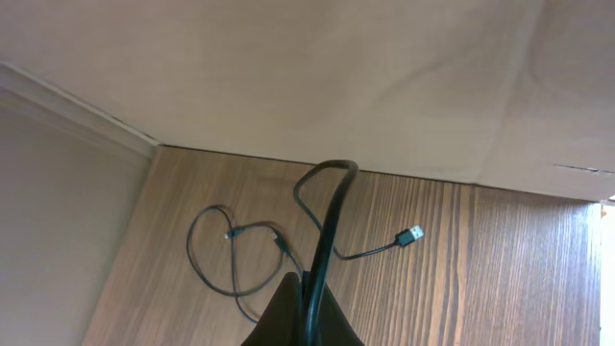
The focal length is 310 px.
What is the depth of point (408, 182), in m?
0.495
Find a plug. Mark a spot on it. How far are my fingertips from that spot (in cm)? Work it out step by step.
Where the fingertips would meet: at (303, 286), depth: about 9.5 cm
Plug: at (410, 234), depth: about 46.7 cm
Forward = object depth - fingertip depth = 46.7 - 9.5 = 37.2 cm
Right of the fingertips: about 16.0 cm
Down from the fingertips: about 5.9 cm
Total distance = sqrt(forward^2 + right^2 + down^2) = sqrt(37.2^2 + 16.0^2 + 5.9^2) = 40.9 cm
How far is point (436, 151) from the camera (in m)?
0.386
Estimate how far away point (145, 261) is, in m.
0.623
